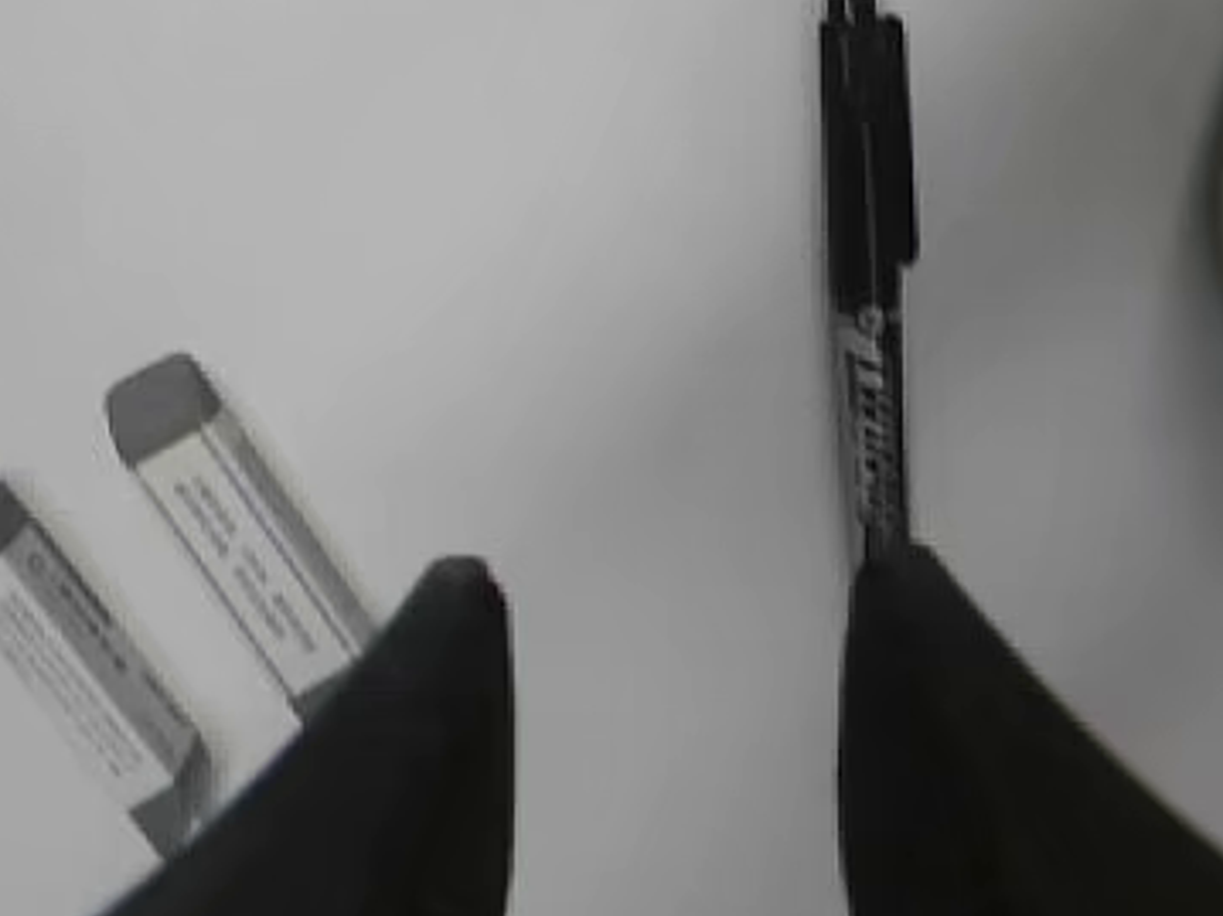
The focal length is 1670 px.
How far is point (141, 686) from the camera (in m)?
0.27
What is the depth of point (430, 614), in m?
0.11
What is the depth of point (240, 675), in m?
0.28
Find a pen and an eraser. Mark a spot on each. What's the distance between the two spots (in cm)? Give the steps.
Pen: pixel (863, 39), depth ≈ 25.2 cm
Eraser: pixel (182, 437), depth ≈ 25.9 cm
Offset across the image ≈ 12.1 cm
Depth offset = 25.9 - 25.2 = 0.7 cm
Total distance = √(offset across the image² + depth offset²) = √(12.1² + 0.7²) = 12.1 cm
